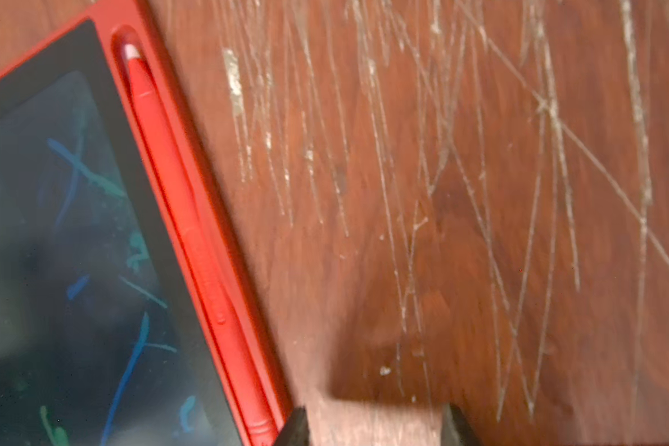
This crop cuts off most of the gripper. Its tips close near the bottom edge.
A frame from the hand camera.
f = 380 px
Query: With a tolerance of 0.03 meters, is the gripper pointed at the docked stylus at (182, 210)?
Result: No
Query: Ignoring left-right and up-down, how far ahead of the fingers along the gripper's axis is the docked stylus at (182, 210)?
Result: 0.032 meters
